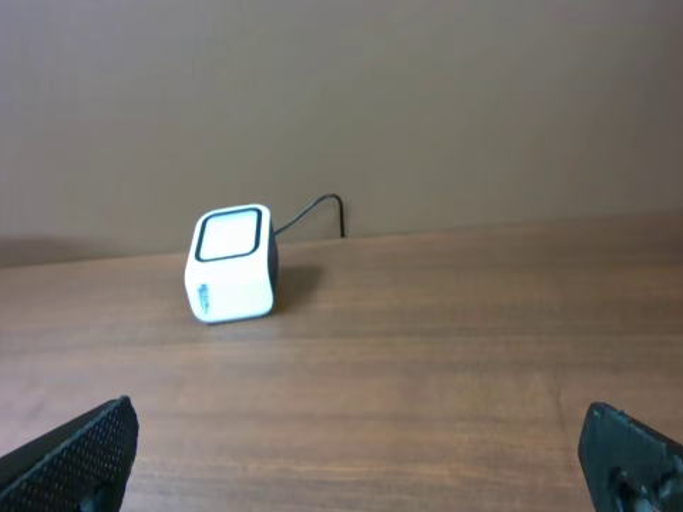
The spot at column 534, row 288 is how far from the camera? Reply in plain English.
The photo places the spot at column 534, row 288 at a depth of 45.9 centimetres.
Compared with the scanner at pixel column 232, row 266, is the spot at column 231, row 388 farther from the camera? Yes or no?
No
Next: depth of the spot at column 414, row 74 minus depth of the spot at column 532, row 457. Reply in plain English.
The depth of the spot at column 414, row 74 exceeds that of the spot at column 532, row 457 by 24.2 centimetres.
For this image, determine the depth of the spot at column 473, row 228. Reply in plain English.
The photo places the spot at column 473, row 228 at a depth of 61.1 centimetres.
